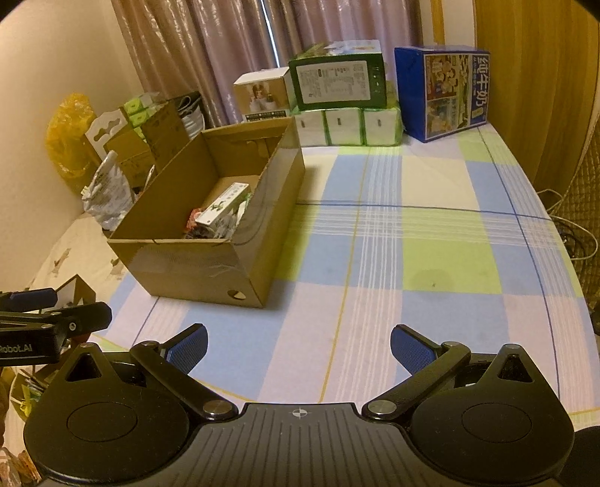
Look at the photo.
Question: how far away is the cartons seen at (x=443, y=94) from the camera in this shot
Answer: 0.505 m

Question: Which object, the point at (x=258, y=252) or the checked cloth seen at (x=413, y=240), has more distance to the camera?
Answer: the checked cloth seen at (x=413, y=240)

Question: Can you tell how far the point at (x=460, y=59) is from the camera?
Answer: 0.451 m

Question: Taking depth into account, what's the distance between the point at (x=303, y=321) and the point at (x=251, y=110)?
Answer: 0.553 m

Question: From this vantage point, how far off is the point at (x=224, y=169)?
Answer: 0.612 m

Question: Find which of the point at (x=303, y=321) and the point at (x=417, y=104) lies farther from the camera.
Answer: the point at (x=417, y=104)

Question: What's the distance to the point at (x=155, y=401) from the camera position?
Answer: 0.054 m

